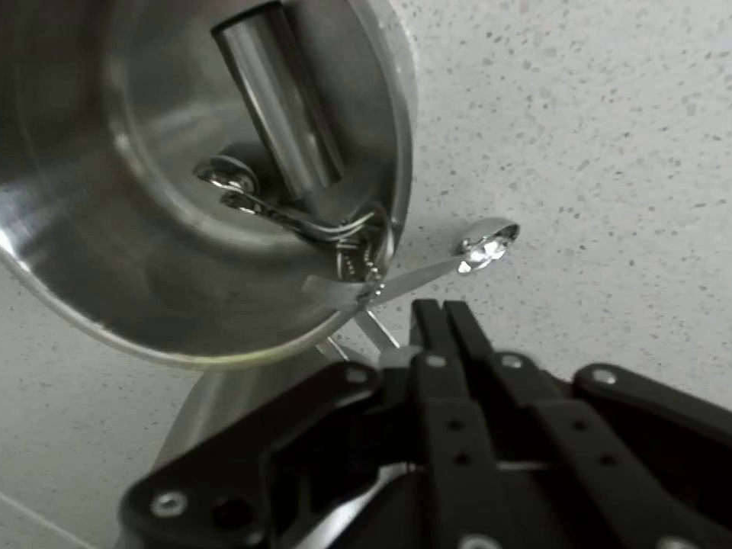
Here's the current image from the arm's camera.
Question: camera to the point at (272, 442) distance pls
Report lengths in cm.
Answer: 9.7 centimeters.

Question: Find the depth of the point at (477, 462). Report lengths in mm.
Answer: 88 millimeters.

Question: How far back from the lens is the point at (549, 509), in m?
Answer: 0.087 meters.

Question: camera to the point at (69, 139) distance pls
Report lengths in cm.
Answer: 25.4 centimeters.

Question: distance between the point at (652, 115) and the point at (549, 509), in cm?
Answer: 21.5 centimeters.

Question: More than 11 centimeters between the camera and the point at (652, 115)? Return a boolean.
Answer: True

